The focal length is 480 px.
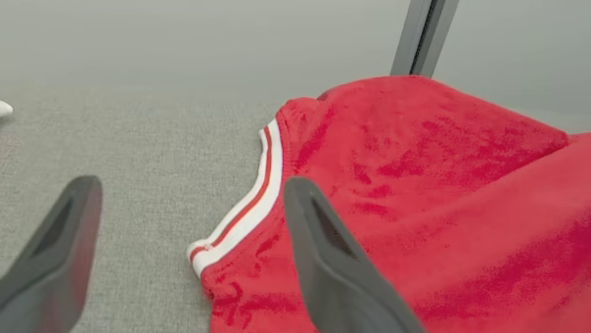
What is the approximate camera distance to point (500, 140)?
343 millimetres

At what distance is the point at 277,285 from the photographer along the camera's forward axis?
22.6cm

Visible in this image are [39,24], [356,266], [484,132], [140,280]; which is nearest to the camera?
[356,266]

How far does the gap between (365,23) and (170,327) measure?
1.958 feet

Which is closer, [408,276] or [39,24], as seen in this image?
[408,276]

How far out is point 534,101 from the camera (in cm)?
81.7

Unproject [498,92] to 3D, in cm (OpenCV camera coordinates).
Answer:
(30.6, -11.3, 79.8)

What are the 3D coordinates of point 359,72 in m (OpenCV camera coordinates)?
(0.094, -0.140, 0.754)

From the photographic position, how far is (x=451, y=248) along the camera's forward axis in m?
0.255

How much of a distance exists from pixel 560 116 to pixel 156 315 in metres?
0.426

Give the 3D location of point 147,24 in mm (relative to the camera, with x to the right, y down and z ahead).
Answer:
(-216, -207, 677)

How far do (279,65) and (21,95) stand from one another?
422 millimetres

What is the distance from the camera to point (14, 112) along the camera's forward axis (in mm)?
353

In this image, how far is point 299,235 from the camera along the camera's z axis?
93mm

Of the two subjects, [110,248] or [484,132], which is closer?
[110,248]

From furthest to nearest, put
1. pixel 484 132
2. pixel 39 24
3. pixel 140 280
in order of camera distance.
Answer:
pixel 39 24 → pixel 484 132 → pixel 140 280

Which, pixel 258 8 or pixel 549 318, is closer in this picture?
pixel 549 318

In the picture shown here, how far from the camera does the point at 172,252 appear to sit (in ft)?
0.810

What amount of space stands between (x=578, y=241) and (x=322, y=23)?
510 millimetres

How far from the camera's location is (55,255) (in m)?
0.075

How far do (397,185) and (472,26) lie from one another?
20.19 inches

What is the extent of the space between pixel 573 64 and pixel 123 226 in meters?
0.755

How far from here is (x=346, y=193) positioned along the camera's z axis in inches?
11.74
